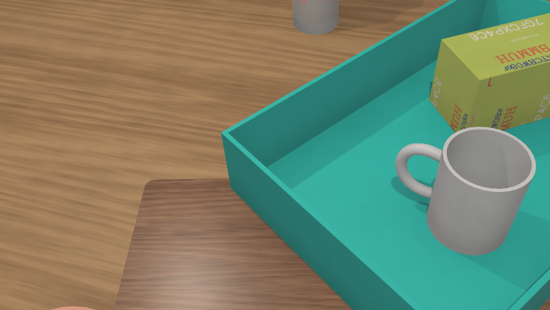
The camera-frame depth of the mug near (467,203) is 16.1 inches.
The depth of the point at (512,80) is 19.5 inches.
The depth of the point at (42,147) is 22.5 inches.
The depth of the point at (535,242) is 17.9 inches.
